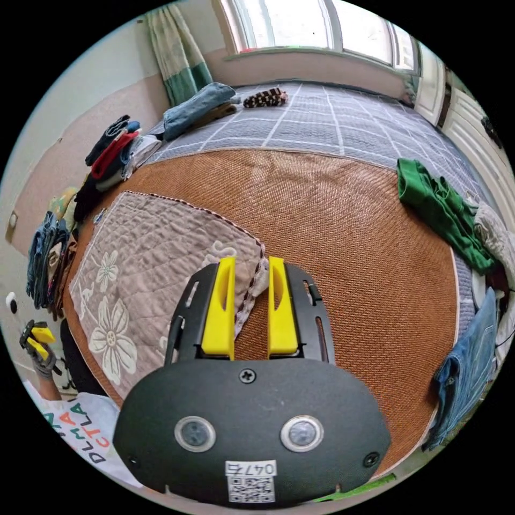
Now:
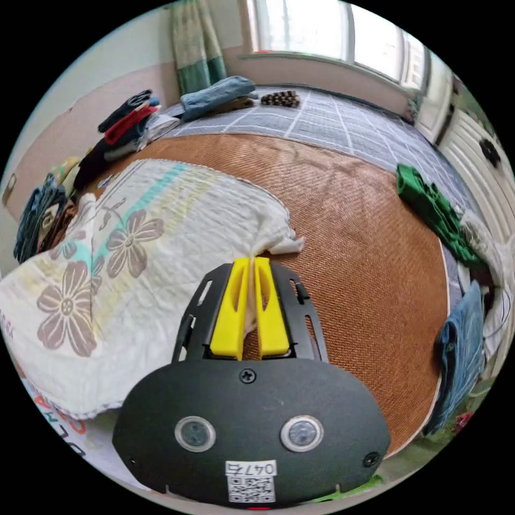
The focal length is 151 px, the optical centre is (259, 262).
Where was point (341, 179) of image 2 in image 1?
[325, 192]
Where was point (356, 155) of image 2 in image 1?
[347, 155]
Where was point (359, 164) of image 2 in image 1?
[349, 167]
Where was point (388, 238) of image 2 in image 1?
[382, 267]
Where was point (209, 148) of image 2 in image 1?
[183, 174]
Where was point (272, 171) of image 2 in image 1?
[240, 197]
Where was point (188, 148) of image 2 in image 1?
[165, 177]
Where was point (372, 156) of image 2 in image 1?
[367, 152]
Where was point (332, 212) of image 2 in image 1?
[307, 243]
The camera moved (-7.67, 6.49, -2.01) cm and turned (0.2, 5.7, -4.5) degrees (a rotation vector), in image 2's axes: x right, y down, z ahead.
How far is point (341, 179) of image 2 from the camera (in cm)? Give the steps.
Match in image 1: (325, 192)
Lens distortion: too large to triangulate
Estimated depth ≈ 27.1 cm
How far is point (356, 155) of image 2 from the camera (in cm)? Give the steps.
Match in image 1: (347, 155)
Lens distortion: too large to triangulate
Estimated depth ≈ 31.5 cm
